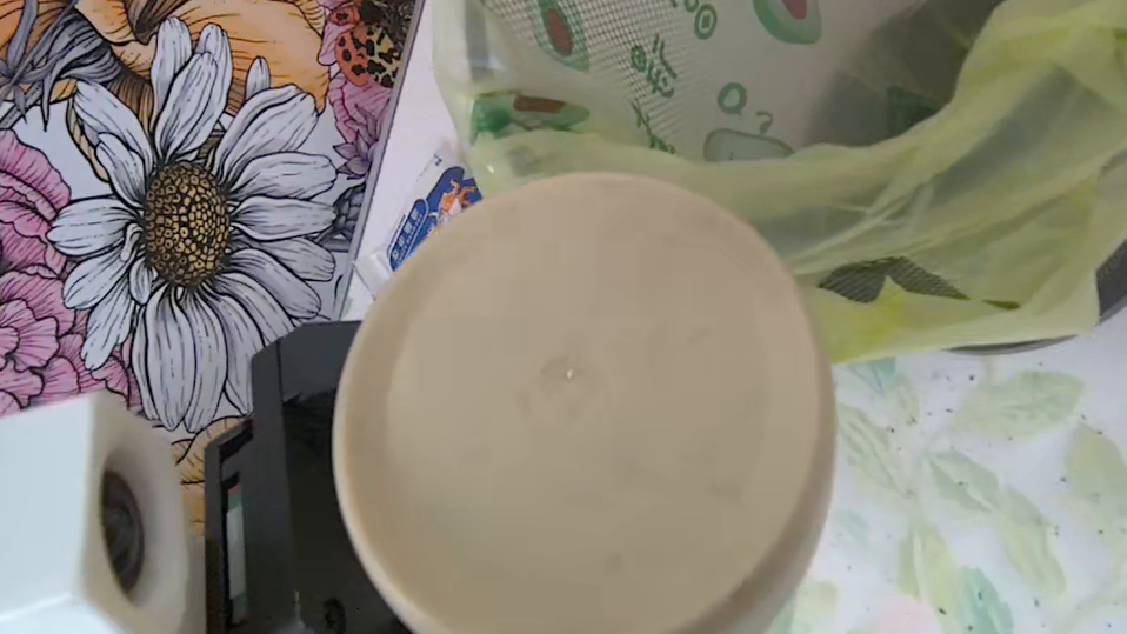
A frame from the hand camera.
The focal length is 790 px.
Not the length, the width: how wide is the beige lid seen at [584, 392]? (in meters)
0.078m
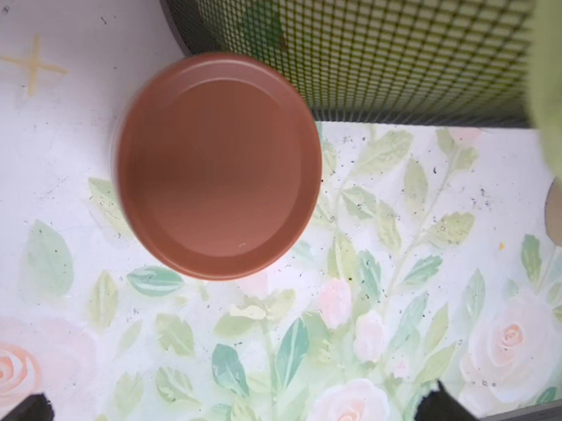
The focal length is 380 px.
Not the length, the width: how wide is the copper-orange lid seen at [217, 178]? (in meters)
0.078m
